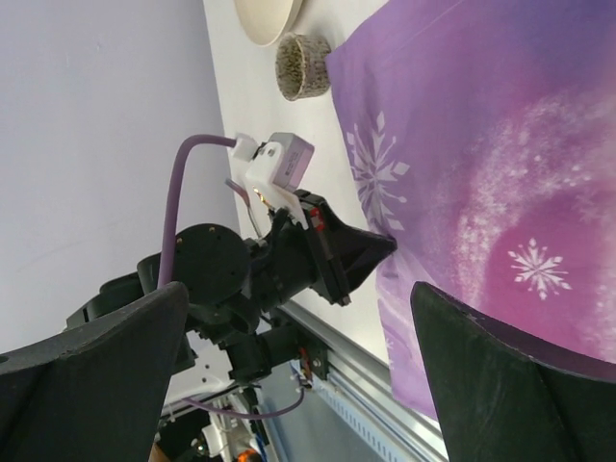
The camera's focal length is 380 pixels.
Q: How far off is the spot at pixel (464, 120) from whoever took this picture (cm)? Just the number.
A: 28.7
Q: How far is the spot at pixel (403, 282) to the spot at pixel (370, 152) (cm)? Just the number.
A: 13.9
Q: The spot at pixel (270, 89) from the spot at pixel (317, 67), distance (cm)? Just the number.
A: 16.1
